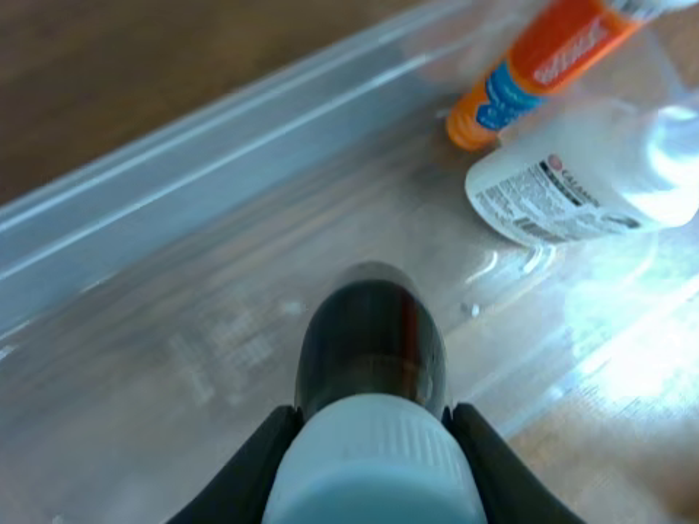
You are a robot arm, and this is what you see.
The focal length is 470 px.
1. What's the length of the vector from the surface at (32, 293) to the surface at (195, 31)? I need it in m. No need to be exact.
0.15 m.
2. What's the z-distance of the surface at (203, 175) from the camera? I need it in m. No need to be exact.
0.24 m.
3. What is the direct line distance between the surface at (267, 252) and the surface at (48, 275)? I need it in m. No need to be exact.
0.10 m.
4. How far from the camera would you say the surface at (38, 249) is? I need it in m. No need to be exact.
0.23 m.
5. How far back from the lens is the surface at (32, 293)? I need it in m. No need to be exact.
0.23 m.
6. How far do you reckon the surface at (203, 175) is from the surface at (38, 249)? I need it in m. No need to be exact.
0.08 m.
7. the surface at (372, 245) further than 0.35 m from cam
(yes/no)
No.
